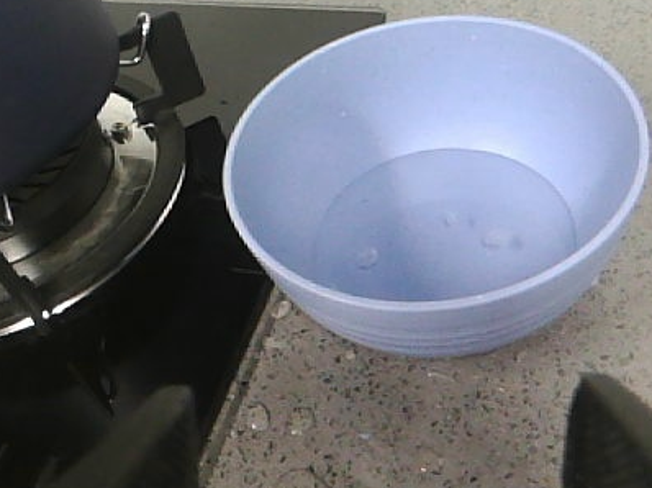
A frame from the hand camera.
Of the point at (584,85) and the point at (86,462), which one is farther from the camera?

the point at (584,85)

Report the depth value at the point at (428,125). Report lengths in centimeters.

34.7 cm

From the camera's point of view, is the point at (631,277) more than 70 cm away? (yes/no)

no

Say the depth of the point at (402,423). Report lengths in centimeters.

29.0 cm

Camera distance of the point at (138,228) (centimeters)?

36.5 cm

